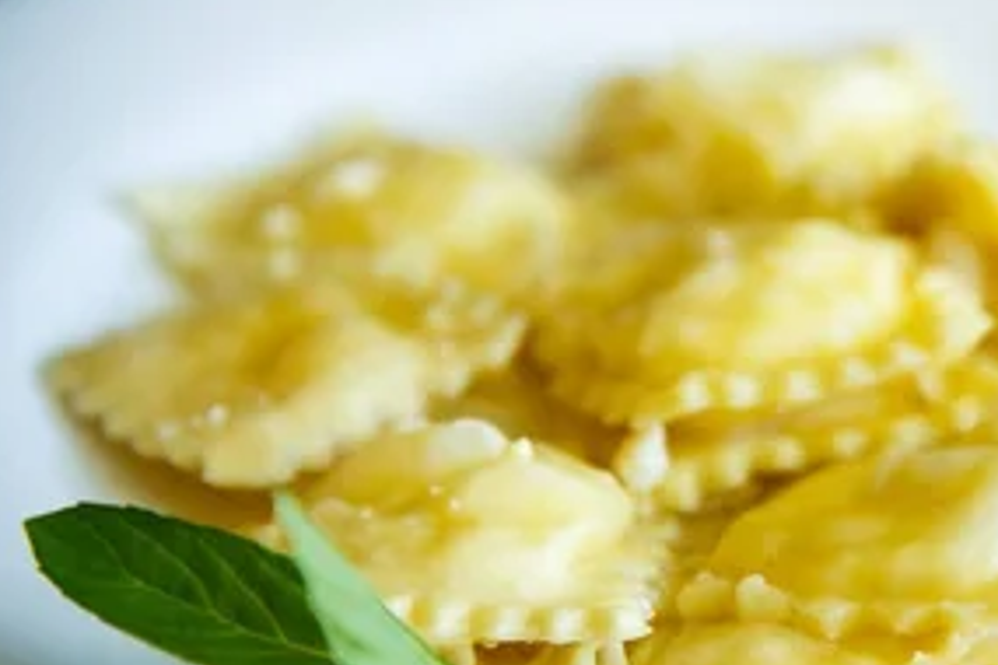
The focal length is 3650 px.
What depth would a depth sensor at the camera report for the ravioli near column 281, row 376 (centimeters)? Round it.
Approx. 42 cm.
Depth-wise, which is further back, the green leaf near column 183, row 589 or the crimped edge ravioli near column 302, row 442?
The crimped edge ravioli.
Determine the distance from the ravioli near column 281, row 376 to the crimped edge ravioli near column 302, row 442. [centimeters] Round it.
Approx. 1 cm.
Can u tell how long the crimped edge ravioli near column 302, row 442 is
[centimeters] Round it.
Approx. 5 cm.
